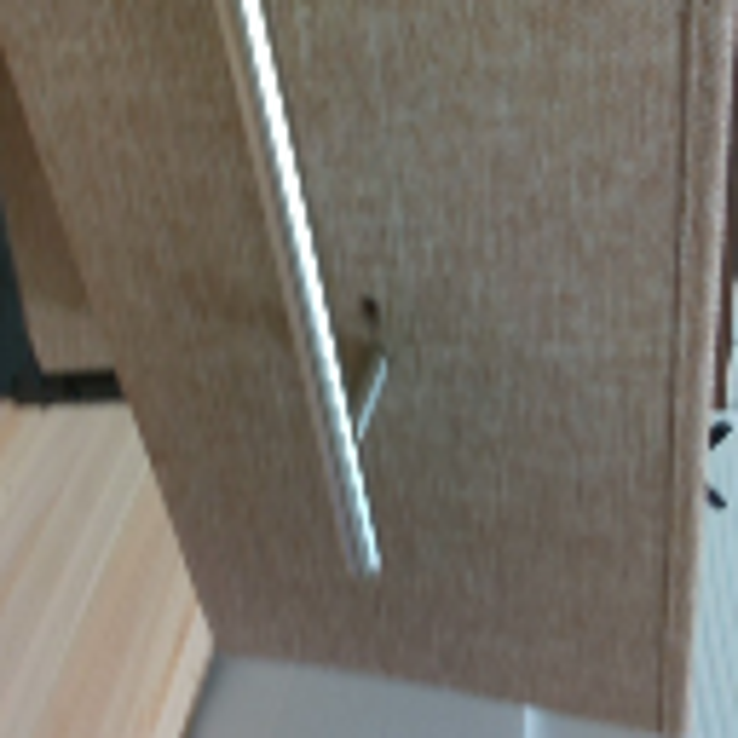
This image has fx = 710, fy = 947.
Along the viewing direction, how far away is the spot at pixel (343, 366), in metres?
The spot at pixel (343, 366) sits about 0.229 metres away.

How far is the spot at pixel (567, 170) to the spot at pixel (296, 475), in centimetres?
It's about 13.0 centimetres.

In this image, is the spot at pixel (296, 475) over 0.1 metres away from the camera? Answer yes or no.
Yes.

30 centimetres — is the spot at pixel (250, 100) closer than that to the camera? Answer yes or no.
Yes.

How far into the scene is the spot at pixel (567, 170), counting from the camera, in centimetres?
It's about 17.9 centimetres away.

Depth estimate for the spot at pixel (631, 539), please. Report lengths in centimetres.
23.0 centimetres or so.

